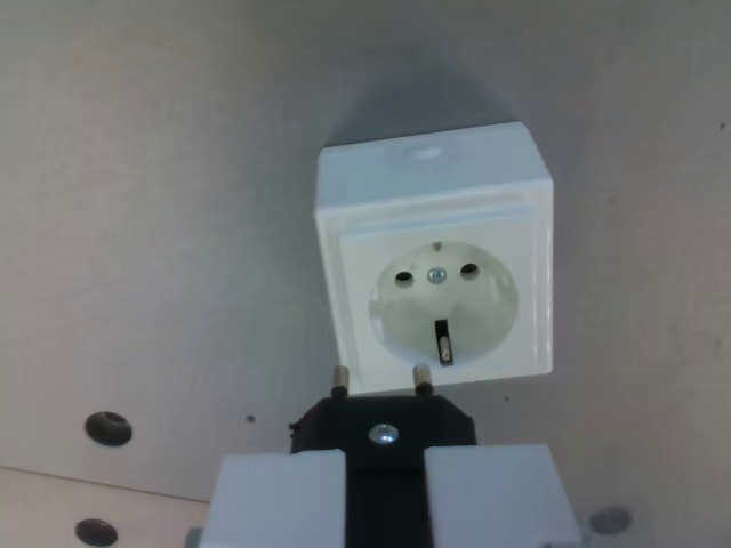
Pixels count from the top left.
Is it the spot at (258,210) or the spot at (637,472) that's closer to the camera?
the spot at (258,210)
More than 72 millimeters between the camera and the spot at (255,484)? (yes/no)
yes
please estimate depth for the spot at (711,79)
~207 millimeters
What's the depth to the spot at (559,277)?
~239 millimeters
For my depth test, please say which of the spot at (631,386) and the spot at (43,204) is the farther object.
the spot at (631,386)
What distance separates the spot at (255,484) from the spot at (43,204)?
~161 millimeters
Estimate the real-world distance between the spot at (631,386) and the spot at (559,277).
~57 millimeters
